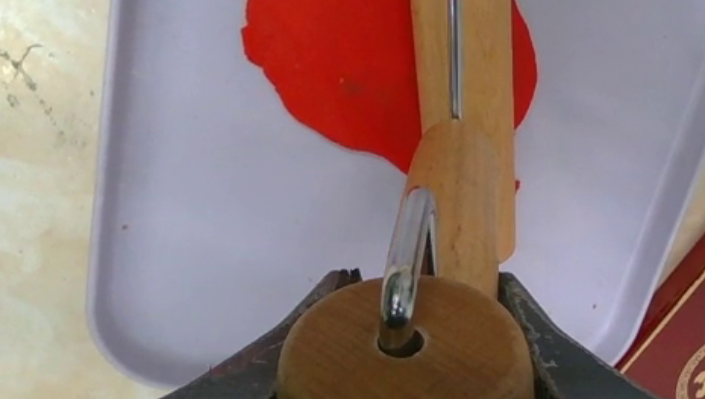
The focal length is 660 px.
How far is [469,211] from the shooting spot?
0.152 metres

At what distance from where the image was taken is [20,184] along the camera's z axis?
220 millimetres

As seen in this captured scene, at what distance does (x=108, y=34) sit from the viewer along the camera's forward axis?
8.01 inches

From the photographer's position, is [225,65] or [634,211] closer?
[225,65]

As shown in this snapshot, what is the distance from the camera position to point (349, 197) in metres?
0.240

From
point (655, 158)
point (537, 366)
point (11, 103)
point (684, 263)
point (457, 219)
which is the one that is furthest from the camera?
point (684, 263)

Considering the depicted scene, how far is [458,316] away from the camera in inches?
3.62

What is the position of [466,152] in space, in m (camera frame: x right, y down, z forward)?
(0.030, -0.012, 0.169)

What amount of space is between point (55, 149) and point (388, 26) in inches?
4.41

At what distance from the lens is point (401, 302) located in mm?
92

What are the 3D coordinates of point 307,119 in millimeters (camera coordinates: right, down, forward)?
(-14, -27, 223)

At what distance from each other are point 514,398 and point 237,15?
16.2 centimetres

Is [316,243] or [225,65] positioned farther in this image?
[316,243]

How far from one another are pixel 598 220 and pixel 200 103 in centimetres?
16.3

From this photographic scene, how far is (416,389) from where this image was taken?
81 mm

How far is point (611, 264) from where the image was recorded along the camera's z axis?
27.6 cm

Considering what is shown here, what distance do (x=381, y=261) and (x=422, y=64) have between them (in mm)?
86

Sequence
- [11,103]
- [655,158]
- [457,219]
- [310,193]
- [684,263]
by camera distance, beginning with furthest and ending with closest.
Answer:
[684,263], [655,158], [310,193], [11,103], [457,219]

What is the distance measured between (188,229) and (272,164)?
3.7 cm

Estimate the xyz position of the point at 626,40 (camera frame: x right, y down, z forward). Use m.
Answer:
(0.103, -0.060, 0.235)

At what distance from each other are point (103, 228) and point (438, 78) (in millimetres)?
121

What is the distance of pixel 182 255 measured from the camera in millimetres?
238
